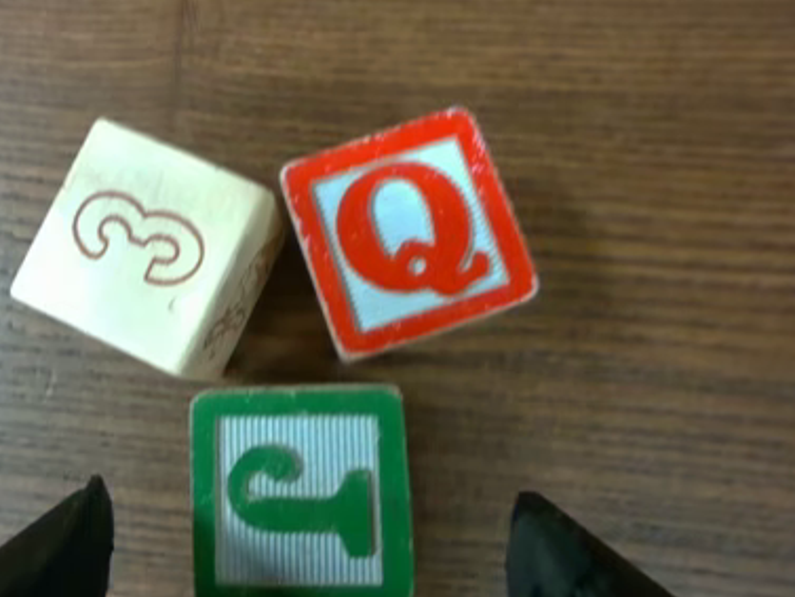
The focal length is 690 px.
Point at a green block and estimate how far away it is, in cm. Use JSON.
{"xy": [300, 469], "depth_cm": 9.4}
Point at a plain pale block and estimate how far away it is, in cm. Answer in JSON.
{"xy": [159, 241], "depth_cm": 9.9}
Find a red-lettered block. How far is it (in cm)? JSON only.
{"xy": [397, 201], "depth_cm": 9.8}
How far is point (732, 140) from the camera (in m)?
0.127
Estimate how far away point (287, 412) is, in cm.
9.5
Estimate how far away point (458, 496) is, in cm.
12.1
